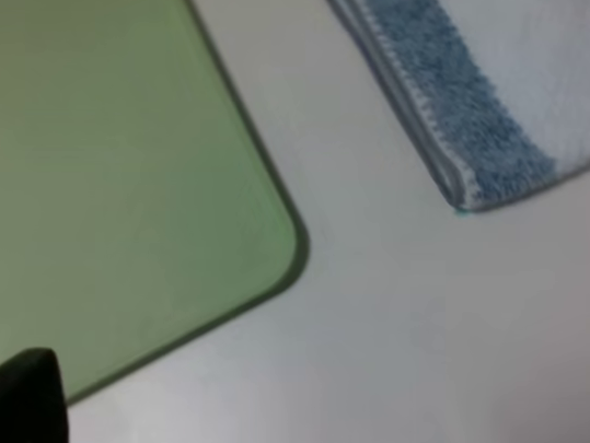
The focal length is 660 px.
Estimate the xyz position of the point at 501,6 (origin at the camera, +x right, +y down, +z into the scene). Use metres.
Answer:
(0.126, -0.131, 0.405)

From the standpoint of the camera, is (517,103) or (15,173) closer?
(517,103)

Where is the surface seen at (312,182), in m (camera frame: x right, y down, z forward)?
(0.011, -0.025, 0.426)

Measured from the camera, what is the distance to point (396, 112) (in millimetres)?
421

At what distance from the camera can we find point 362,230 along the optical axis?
0.411 metres

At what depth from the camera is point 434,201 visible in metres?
0.409

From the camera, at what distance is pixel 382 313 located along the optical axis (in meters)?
0.393

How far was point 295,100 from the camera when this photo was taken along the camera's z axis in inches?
17.57

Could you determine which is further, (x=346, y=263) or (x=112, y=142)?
(x=112, y=142)

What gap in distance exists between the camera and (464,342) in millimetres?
380

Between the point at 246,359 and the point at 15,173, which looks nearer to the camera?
the point at 246,359

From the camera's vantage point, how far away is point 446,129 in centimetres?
40.0

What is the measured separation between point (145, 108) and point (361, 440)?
259mm

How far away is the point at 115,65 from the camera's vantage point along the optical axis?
0.476m

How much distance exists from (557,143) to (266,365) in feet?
0.704

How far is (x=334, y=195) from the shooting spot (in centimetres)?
42.1

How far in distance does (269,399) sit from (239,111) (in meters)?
0.190

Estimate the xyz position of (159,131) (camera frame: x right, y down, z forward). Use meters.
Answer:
(-0.092, -0.061, 0.453)

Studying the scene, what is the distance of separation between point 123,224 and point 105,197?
0.024 meters

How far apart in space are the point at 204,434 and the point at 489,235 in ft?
0.673

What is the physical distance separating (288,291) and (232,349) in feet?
0.158
